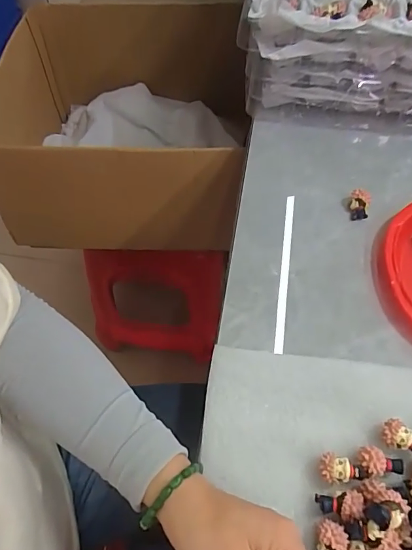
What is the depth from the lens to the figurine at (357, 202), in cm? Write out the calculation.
Edges: (358, 188), (358, 220)
Actual size across the line of sight ≈ 3.1 cm
Apparent size = 220 − 188 = 32 px
Focal length ≈ 420 px
Depth = focal length × actual size / apparent size = 420 × 3.1 / 32 = 40.7 cm
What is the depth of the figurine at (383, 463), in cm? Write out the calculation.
Edges: (358, 460), (402, 461)
Actual size across the line of sight ≈ 3.2 cm
Apparent size = √((402 − 358)² + (461 − 460)²) = 44 px
Depth = focal length × actual size / apparent size = 420 × 3.2 / 44 = 30.5 cm
